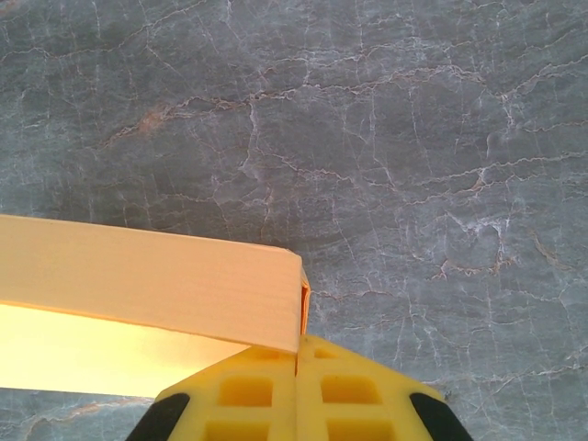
The nearer to the camera, of the surface at x=398, y=174 and the paper box located at x=139, y=277, is the paper box located at x=139, y=277.
The nearer to the camera, of the surface at x=285, y=265 and the surface at x=140, y=83, is the surface at x=285, y=265.
The nearer to the camera, of the surface at x=409, y=392 and the surface at x=247, y=122, is the surface at x=409, y=392.
The nearer to the camera, of the surface at x=33, y=300 and the surface at x=347, y=185, is the surface at x=33, y=300.
The surface at x=347, y=185 and the paper box located at x=139, y=277 sit about 140 millimeters from each other.
A string stretched from the surface at x=285, y=265 to the surface at x=247, y=122 would measure 130 millimeters.
